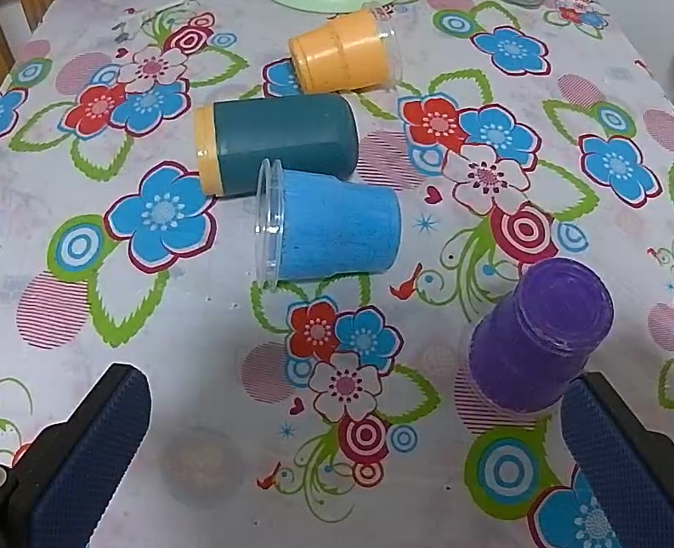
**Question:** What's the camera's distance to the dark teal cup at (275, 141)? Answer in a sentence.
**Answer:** From where the picture was taken, the dark teal cup at (275, 141) is about 33.4 centimetres away.

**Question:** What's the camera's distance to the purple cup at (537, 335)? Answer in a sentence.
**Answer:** From where the picture was taken, the purple cup at (537, 335) is about 23.6 centimetres away.

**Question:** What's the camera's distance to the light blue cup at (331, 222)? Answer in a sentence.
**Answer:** From where the picture was taken, the light blue cup at (331, 222) is about 29.0 centimetres away.

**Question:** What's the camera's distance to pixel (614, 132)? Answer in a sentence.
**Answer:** From where the picture was taken, pixel (614, 132) is about 42.6 centimetres away.

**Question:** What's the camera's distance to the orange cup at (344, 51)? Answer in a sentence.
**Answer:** From where the picture was taken, the orange cup at (344, 51) is about 38.6 centimetres away.

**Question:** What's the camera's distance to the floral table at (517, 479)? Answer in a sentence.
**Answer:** From where the picture was taken, the floral table at (517, 479) is about 27.1 centimetres away.

